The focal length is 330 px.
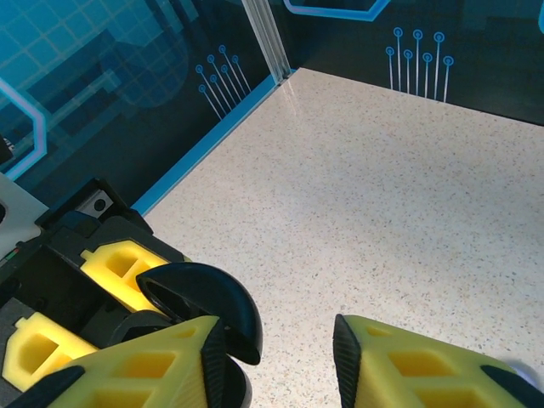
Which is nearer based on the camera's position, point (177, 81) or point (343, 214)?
point (343, 214)

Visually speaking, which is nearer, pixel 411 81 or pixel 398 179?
pixel 398 179

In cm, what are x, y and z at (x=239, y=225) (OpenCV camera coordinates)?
(-6.3, 3.4, 61.6)

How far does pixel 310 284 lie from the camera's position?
1.654ft

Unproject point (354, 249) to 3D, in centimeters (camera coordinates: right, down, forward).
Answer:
(12.5, 6.5, 51.1)

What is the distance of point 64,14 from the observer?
54.5 cm

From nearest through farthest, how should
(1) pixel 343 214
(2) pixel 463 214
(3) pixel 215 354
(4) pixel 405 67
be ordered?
(3) pixel 215 354
(2) pixel 463 214
(1) pixel 343 214
(4) pixel 405 67

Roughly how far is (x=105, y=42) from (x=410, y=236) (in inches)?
24.59

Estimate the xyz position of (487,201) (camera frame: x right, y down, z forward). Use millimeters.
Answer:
(314, -9, 483)

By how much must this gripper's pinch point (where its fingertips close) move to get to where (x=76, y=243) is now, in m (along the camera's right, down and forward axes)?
(-0.079, -0.020, 0.038)

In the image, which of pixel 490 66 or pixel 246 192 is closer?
pixel 490 66

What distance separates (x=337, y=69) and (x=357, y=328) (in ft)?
2.53

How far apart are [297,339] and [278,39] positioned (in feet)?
2.28

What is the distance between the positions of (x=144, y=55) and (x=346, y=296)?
23.14 inches

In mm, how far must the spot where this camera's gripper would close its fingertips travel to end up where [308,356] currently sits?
392

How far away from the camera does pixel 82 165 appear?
26.05 inches

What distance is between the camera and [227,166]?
0.72 meters

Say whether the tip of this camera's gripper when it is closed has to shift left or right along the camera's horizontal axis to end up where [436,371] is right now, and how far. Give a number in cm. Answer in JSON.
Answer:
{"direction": "right", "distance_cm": 3.1}

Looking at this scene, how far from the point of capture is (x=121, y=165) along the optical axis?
2.351ft

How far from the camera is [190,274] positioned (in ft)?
0.33

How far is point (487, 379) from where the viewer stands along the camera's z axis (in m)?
0.06

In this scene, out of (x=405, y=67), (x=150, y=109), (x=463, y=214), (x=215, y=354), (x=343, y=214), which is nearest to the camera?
(x=215, y=354)

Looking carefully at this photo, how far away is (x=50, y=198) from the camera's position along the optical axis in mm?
647

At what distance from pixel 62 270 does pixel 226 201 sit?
0.52 metres

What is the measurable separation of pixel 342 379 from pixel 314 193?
52.3cm

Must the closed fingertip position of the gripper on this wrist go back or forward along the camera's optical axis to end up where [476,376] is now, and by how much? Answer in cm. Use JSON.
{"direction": "back", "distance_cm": 3.5}

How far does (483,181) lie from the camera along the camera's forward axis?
1.649ft
